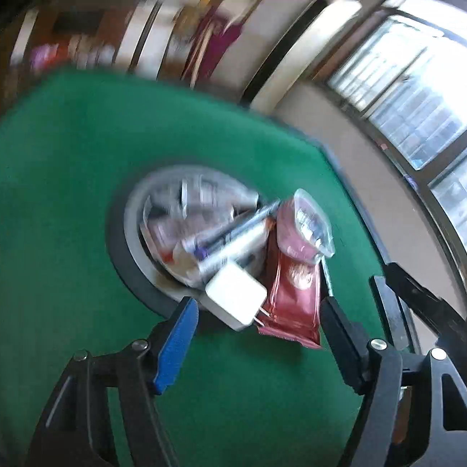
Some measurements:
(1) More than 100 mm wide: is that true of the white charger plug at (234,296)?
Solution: No
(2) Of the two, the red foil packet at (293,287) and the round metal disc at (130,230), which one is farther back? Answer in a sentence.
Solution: Given the red foil packet at (293,287) and the round metal disc at (130,230), the farther one from the lens is the red foil packet.
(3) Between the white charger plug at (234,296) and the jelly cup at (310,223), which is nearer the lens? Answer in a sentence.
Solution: Of the jelly cup at (310,223) and the white charger plug at (234,296), the camera is closer to the white charger plug.
